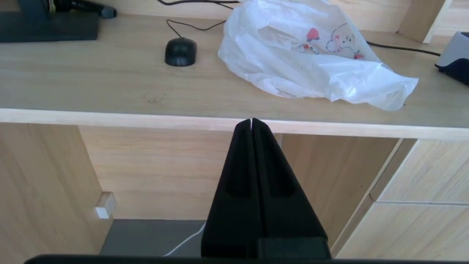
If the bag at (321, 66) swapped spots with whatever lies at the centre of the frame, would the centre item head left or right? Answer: right
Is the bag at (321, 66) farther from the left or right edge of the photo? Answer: left
